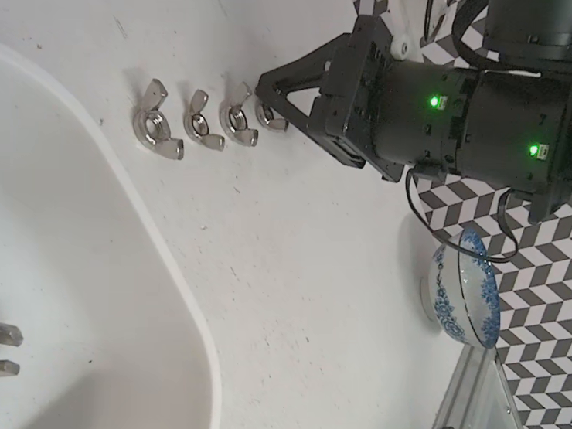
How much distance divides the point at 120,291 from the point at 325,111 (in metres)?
0.155

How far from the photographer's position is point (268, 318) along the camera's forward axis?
1.084 ft

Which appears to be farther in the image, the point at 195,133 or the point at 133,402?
the point at 195,133

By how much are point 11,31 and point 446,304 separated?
39.3 centimetres

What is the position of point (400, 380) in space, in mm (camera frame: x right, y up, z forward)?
(102, -140, 453)

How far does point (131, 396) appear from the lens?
214 mm

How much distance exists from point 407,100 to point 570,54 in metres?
0.081

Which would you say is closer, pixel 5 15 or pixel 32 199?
pixel 32 199

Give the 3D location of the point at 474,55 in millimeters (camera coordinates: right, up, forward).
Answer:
(103, 80, 290)

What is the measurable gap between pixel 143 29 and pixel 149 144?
64 mm

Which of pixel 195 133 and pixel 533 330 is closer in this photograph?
pixel 195 133

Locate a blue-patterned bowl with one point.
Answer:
(467, 295)

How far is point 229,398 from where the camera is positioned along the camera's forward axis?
28.8cm

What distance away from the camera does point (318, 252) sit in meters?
0.393

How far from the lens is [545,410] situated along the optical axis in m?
0.655

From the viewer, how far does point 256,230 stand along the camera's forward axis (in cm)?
33.8

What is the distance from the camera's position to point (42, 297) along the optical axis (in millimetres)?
210

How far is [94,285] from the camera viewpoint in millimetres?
209
